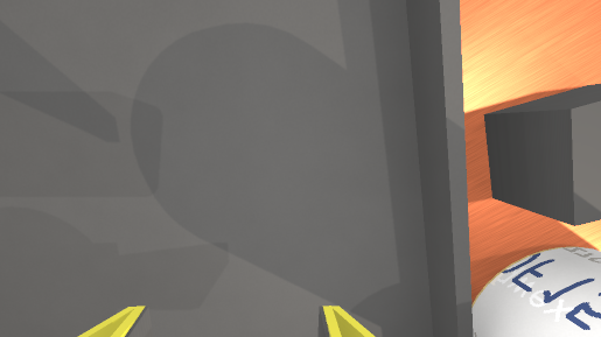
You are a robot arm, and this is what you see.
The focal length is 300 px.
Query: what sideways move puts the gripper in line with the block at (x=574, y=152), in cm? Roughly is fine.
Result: Right 9 cm
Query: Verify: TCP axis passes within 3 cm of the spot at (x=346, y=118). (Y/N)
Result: N
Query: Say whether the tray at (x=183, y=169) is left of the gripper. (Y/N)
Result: Y
